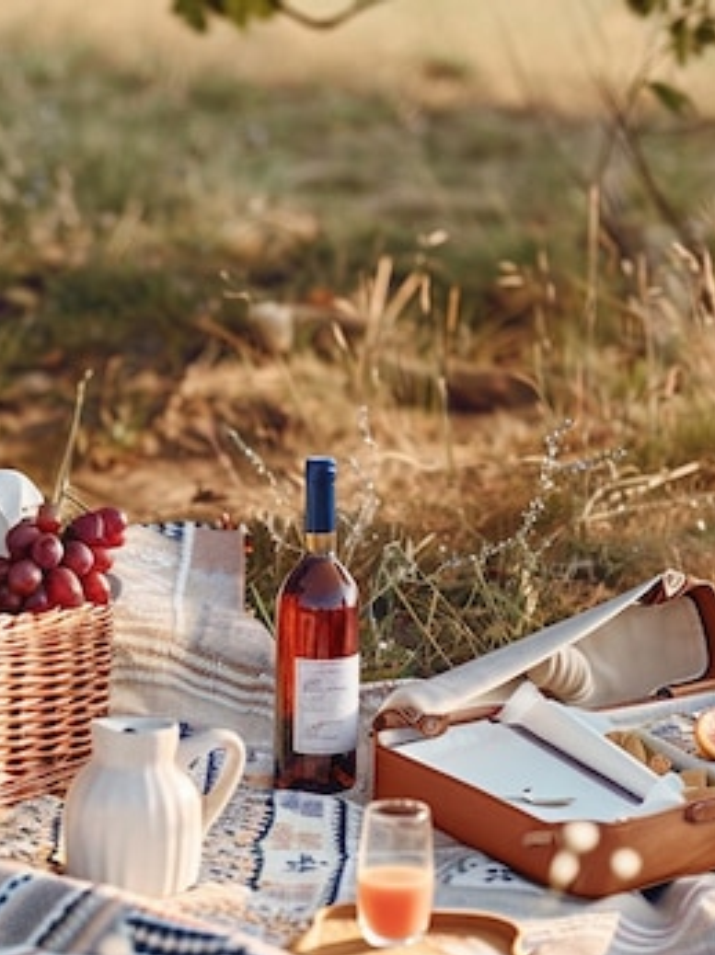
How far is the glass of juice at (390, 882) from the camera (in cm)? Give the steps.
Endpoints: (392, 799), (392, 946)
Actual span ~ 20.6 cm
Apparent span = 946 - 799 = 147 px
Focal length ~ 2380 px
Depth = focal length * actual span / apparent span = 2380 * 20.6 / 147 = 333.5 cm
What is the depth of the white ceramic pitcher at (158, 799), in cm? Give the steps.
Endpoints: (172, 720), (126, 891)
Actual span ~ 26.9 cm
Apparent span = sqrt((172 - 126)**2 + (891 - 720)**2) = 177 px
Depth = focal length * actual span / apparent span = 2380 * 26.9 / 177 = 361.7 cm
